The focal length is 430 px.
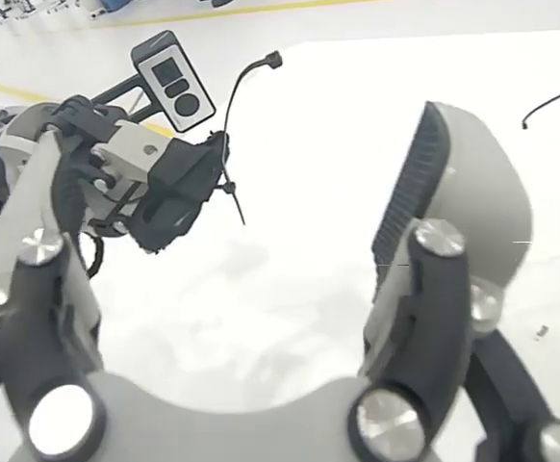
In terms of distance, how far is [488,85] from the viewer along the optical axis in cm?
48.4

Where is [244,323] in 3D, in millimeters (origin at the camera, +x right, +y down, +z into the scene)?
(-32, 70, 381)

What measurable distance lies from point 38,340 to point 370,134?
0.464 meters

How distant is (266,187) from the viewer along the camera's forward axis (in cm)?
49.1

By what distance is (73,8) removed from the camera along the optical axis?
490.8 centimetres

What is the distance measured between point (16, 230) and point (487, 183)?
0.095 metres

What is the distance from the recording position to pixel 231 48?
2.608 m

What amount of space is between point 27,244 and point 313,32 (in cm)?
261.2

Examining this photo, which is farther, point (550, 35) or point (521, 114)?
point (550, 35)

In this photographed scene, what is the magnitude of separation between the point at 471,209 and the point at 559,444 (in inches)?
1.40

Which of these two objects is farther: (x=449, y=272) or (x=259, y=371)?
(x=259, y=371)

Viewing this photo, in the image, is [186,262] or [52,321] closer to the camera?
[52,321]

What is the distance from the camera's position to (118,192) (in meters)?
0.204

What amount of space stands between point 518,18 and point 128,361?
6.738 ft

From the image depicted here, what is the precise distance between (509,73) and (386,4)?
7.170 ft

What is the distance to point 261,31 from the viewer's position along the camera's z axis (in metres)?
2.670

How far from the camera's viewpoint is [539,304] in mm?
319

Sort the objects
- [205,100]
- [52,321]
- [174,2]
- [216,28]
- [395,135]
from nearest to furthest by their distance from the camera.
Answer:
[52,321] < [205,100] < [395,135] < [216,28] < [174,2]

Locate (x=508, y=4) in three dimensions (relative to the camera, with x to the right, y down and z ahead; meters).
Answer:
(1.038, -1.035, 1.876)

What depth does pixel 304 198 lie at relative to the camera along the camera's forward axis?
458mm

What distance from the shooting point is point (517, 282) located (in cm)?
33.2

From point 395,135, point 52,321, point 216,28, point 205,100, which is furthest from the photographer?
point 216,28

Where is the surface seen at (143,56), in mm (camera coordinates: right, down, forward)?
(-90, -114, 256)
